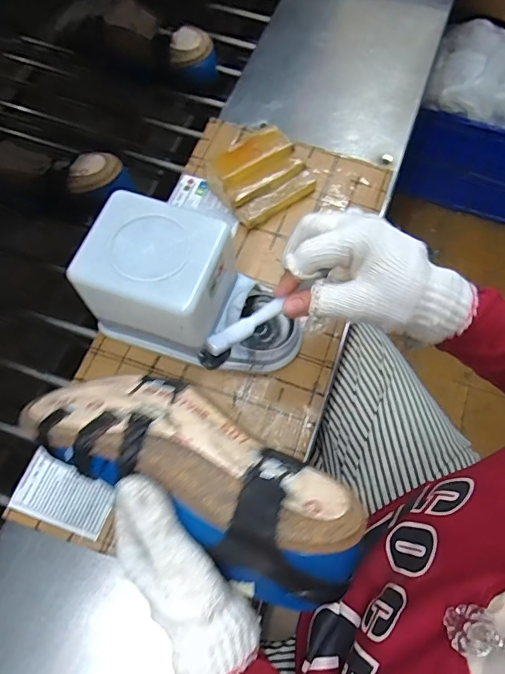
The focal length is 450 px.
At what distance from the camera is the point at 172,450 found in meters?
0.269

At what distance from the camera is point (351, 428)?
1.668 feet

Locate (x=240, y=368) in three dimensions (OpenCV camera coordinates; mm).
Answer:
(-11, 32, 429)

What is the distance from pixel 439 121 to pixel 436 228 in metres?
0.357

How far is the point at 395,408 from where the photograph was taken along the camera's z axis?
510 millimetres

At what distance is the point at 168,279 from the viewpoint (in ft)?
1.197

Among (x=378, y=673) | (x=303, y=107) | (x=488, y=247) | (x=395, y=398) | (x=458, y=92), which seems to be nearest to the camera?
(x=378, y=673)

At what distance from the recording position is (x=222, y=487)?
0.261m

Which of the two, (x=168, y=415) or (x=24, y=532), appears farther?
(x=24, y=532)

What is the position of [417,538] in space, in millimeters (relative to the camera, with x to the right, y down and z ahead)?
(97, 119, 246)

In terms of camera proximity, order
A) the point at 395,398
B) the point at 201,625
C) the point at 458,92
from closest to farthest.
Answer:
the point at 201,625 < the point at 395,398 < the point at 458,92

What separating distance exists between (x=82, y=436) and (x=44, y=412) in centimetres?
4.2

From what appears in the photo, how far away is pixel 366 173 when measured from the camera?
0.559 metres

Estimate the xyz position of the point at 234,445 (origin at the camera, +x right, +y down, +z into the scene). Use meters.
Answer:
(-0.011, 0.071, 0.284)

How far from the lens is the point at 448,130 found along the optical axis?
132.1 centimetres

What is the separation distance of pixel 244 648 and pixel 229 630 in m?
0.018

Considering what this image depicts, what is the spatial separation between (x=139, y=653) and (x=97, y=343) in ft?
0.928

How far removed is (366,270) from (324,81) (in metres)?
0.435

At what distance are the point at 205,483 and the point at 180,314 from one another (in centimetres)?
14.8

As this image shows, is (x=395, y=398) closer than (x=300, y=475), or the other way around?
(x=300, y=475)

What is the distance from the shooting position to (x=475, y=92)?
122.9cm

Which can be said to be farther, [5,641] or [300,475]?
[5,641]

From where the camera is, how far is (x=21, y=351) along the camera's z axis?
76.1 centimetres
